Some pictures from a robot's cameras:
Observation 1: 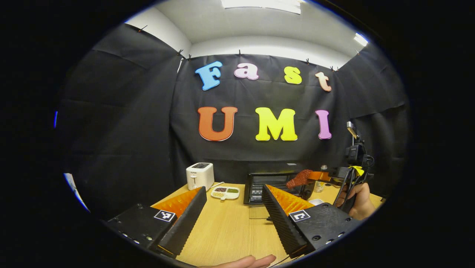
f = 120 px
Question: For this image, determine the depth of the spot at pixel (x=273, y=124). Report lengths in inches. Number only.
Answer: 35.4

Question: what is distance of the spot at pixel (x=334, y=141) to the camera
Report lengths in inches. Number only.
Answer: 32.9

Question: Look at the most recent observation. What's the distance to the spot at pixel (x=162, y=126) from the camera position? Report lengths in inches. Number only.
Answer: 29.3

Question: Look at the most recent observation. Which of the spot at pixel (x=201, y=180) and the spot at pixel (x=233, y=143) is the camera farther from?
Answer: spot at pixel (x=233, y=143)

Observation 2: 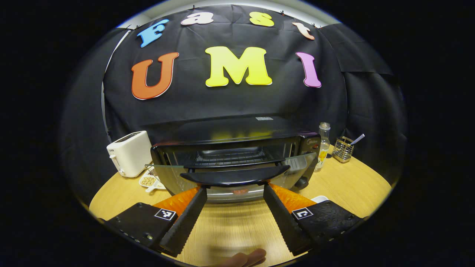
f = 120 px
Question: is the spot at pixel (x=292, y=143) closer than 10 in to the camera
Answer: yes

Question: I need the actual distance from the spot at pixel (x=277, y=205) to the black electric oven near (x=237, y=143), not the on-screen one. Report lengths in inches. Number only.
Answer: 4.7

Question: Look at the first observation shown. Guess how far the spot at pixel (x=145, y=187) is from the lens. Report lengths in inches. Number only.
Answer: 22.0

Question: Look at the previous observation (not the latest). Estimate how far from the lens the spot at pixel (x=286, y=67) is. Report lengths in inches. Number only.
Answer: 35.8

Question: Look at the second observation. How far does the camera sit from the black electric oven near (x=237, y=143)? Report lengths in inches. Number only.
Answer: 7.3

